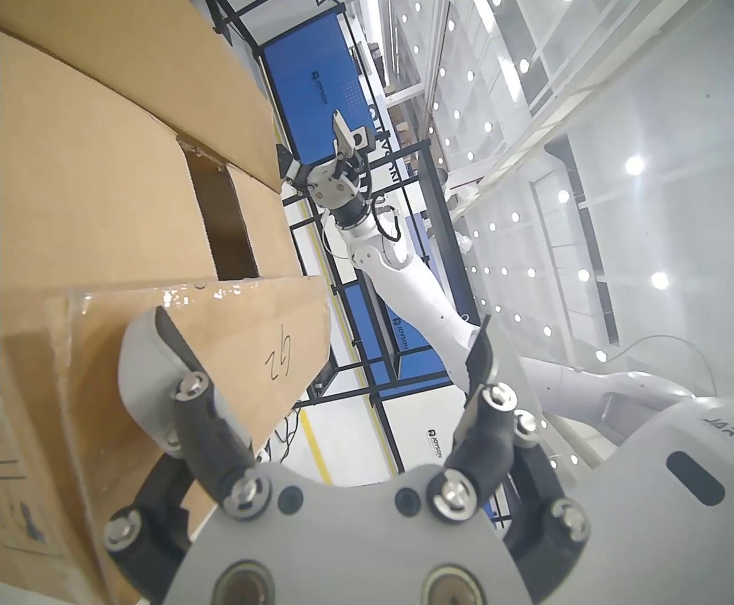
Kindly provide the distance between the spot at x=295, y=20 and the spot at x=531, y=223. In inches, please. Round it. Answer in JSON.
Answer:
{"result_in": 185}
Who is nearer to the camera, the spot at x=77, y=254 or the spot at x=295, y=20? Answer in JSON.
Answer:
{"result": "spot at x=77, y=254"}
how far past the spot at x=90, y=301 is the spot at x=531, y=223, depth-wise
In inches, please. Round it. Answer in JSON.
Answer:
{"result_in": 187}
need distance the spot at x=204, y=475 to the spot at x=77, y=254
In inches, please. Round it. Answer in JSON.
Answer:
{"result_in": 4}
